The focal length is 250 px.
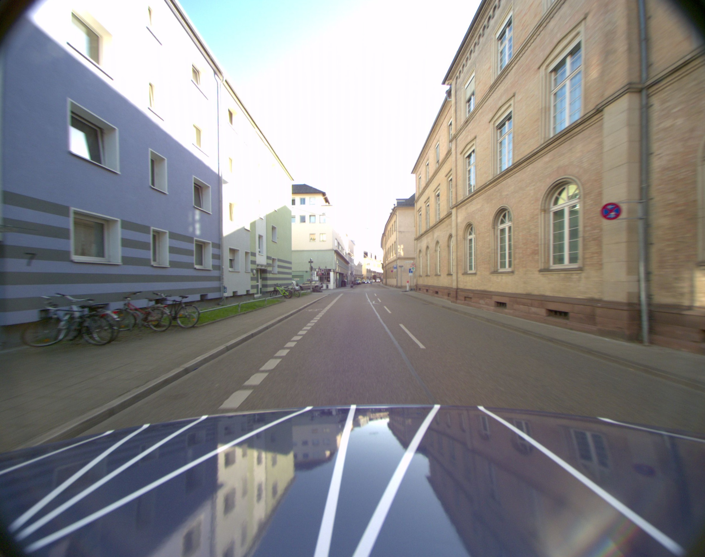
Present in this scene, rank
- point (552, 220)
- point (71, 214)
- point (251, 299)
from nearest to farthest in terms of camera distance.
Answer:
point (71, 214) → point (552, 220) → point (251, 299)

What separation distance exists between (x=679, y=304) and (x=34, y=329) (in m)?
13.5

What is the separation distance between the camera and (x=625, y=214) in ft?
17.7

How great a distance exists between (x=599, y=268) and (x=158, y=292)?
13.8 metres

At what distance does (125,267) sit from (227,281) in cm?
590

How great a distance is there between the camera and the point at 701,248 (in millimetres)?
4830

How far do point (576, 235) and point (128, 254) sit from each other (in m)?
14.1

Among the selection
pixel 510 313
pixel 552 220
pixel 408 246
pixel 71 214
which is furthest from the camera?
pixel 408 246

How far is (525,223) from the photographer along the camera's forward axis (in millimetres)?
9183

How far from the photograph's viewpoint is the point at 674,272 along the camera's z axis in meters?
5.25

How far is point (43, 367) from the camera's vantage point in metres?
4.61

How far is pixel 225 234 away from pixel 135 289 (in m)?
6.07

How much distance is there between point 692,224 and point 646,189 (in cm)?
112

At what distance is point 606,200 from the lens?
6.16 meters

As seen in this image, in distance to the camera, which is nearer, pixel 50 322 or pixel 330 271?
pixel 50 322

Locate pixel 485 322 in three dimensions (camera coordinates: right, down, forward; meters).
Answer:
(5.05, 1.57, 9.48)

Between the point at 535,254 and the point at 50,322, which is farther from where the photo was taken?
the point at 535,254

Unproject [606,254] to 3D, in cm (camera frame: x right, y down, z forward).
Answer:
(633, -66, 620)

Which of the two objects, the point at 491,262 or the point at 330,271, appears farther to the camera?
the point at 330,271

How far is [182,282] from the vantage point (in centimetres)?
1017

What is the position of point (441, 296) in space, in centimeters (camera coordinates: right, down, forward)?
(659, 118, 1863)

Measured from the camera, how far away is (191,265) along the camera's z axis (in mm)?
10760

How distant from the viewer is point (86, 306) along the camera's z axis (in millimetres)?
6584
